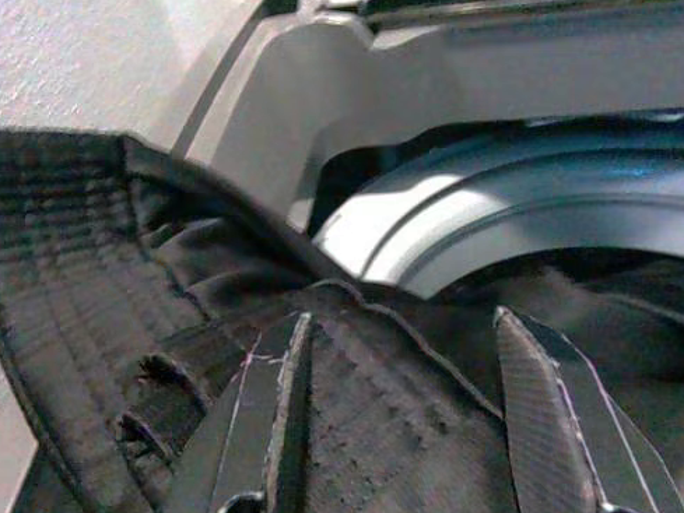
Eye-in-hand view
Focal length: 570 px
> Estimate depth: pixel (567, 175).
Approximately 45 centimeters.
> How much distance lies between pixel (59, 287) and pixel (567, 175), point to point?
Approximately 40 centimeters.
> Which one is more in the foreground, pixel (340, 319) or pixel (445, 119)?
Pixel (340, 319).
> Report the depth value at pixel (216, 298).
Approximately 14 centimeters.
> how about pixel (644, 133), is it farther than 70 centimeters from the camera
No.
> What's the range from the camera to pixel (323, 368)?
Approximately 11 centimeters.
